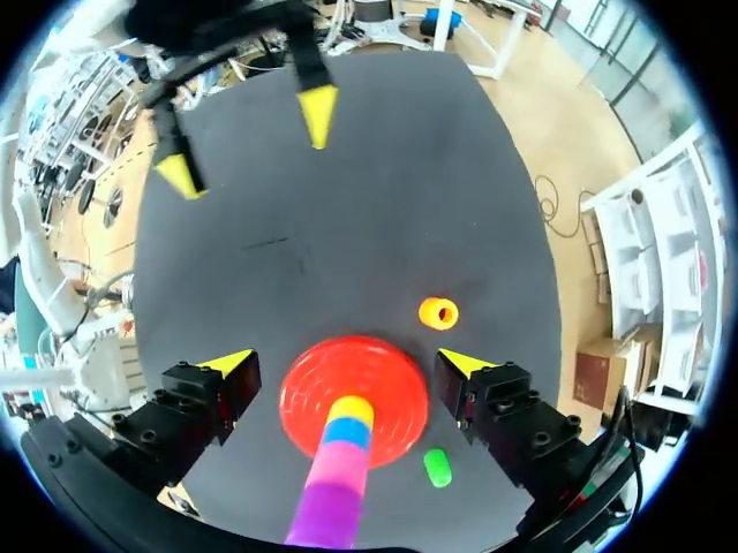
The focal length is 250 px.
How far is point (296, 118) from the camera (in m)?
0.309
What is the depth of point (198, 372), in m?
0.066
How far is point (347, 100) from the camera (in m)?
0.304
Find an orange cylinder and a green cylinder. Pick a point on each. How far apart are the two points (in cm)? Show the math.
Orange cylinder: at (439, 311), depth ≈ 22.7 cm
Green cylinder: at (436, 467), depth ≈ 20.4 cm
Difference across the image ≈ 19.3 cm
Depth difference = 22.7 - 20.4 = 2.3 cm
Total distance = sqrt(difference across the image^2 + depth difference^2) = sqrt(19.3^2 + 2.3^2) = 19.4 cm
